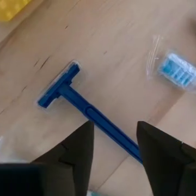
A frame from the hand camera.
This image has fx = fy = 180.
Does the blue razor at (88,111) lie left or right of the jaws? left
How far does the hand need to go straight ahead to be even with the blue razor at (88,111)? about 2.6 centimetres
